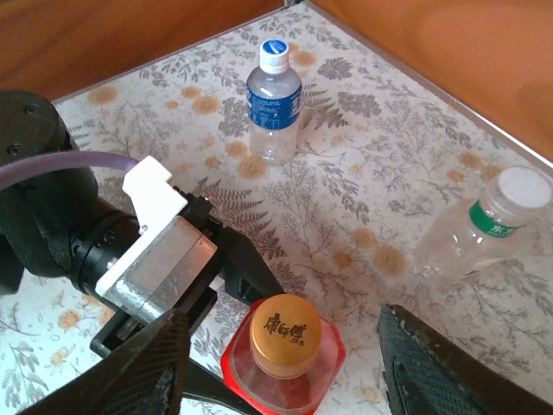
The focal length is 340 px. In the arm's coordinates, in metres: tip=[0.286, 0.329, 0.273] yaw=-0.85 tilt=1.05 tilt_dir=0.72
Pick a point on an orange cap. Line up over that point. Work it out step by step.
Orange cap: at (286, 333)
Spot straight below the gripper: (283, 351)
Offset right in the image ≈ 0.001 m
Offset up in the image ≈ 0.007 m
Image right, in the arm's axes = (cos(yaw), sin(yaw)) = (cos(-0.85), sin(-0.85)) = (0.660, -0.751)
Image up, in the arm's axes = (-sin(yaw), cos(yaw)) = (0.751, 0.660)
Move = offset right × image right + offset up × image up = 0.001 × (0.660, -0.751) + 0.007 × (0.751, 0.660) = (0.006, 0.004) m
Goal = tip + move = (0.286, 0.329) + (0.006, 0.004) = (0.292, 0.333) m
Length of the move = √(0.006² + 0.004²) = 0.007 m
Lined up to begin with (within 0.02 m)? 0.007 < 0.02, so yes
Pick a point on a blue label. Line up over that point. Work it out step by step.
Blue label: at (274, 104)
Spot straight below the gripper: (283, 351)
Offset right in the image ≈ -0.007 m
Offset up in the image ≈ 0.274 m
Image right, in the arm's axes = (cos(yaw), sin(yaw)) = (cos(-0.85), sin(-0.85)) = (0.660, -0.751)
Image up, in the arm's axes = (-sin(yaw), cos(yaw)) = (0.751, 0.660)
Move = offset right × image right + offset up × image up = -0.007 × (0.660, -0.751) + 0.274 × (0.751, 0.660) = (0.201, 0.186) m
Goal = tip + move = (0.286, 0.329) + (0.201, 0.186) = (0.487, 0.515) m
Length of the move = √(0.201² + 0.186²) = 0.274 m
Lined up to begin with (within 0.02 m)? 0.274 ≥ 0.02, so no
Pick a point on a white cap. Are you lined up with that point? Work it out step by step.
White cap: at (524, 188)
Spot straight below the gripper: (283, 351)
Offset right in the image ≈ 0.178 m
Offset up in the image ≈ 0.122 m
Image right, in the arm's axes = (cos(yaw), sin(yaw)) = (cos(-0.85), sin(-0.85)) = (0.660, -0.751)
Image up, in the arm's axes = (-sin(yaw), cos(yaw)) = (0.751, 0.660)
Move = offset right × image right + offset up × image up = 0.178 × (0.660, -0.751) + 0.122 × (0.751, 0.660) = (0.209, -0.053) m
Goal = tip + move = (0.286, 0.329) + (0.209, -0.053) = (0.495, 0.276) m
Length of the move = √(0.209² + (-0.053)²) = 0.216 m
Lined up (within 0.02 m)? 0.216 ≥ 0.02, so no
